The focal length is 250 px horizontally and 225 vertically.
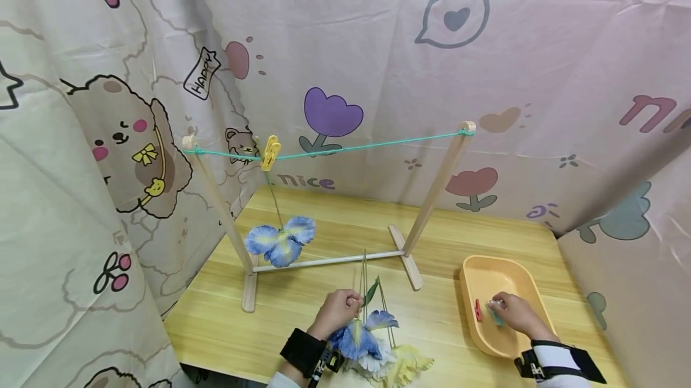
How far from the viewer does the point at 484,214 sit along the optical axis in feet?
2.709

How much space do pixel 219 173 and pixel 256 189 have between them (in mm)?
207

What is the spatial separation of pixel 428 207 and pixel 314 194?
0.466 m

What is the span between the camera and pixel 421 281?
0.644 metres

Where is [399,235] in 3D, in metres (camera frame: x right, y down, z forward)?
(0.172, 0.135, 0.742)

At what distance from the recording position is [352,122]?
1.976ft

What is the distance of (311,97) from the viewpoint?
566 millimetres

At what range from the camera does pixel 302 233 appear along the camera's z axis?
52.7 cm

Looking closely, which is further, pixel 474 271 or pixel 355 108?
pixel 474 271

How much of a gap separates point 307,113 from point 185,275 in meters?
0.538

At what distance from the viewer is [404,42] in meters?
0.450

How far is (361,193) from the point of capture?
868mm

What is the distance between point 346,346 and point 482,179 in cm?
57.3

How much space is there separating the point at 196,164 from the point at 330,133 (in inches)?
14.10

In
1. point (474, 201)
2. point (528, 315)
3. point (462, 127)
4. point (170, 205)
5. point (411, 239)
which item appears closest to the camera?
point (462, 127)

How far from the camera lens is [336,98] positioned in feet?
1.838

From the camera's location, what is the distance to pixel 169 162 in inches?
19.93

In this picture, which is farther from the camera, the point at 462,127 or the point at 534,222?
the point at 534,222

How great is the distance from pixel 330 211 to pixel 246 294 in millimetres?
367

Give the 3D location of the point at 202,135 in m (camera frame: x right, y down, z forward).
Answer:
(-0.329, -0.154, 0.584)

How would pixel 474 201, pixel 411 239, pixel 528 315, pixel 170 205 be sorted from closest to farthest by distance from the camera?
pixel 528 315
pixel 170 205
pixel 411 239
pixel 474 201

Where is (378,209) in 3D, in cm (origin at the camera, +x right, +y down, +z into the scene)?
(12.6, 5.8, 85.2)
